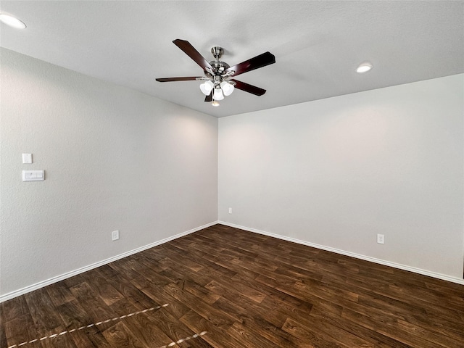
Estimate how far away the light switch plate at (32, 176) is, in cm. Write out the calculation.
Endpoints: (22, 175), (45, 175)
Physical span ≈ 25.0 cm
Apparent span = 45 - 22 = 23 px
Focal length ≈ 180 px
Depth = focal length × physical span / apparent span = 180 × 25.0 / 23 = 195.7 cm
